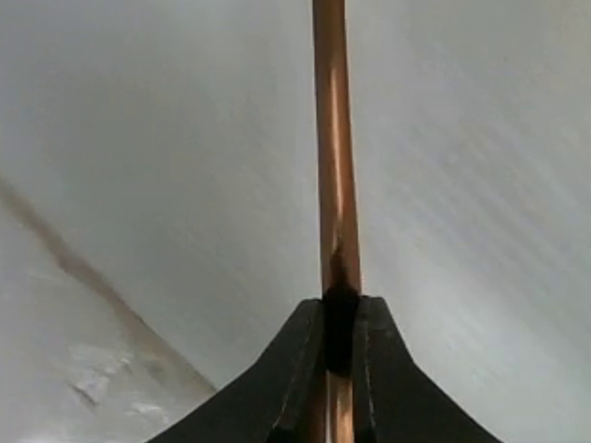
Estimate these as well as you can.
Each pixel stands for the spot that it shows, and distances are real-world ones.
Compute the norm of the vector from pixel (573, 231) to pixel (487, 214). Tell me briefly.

Looks like 0.9 inches.

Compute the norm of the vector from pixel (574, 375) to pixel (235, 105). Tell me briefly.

Looks like 4.6 inches.

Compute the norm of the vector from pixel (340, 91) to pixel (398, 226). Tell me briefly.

Looks like 2.2 inches.

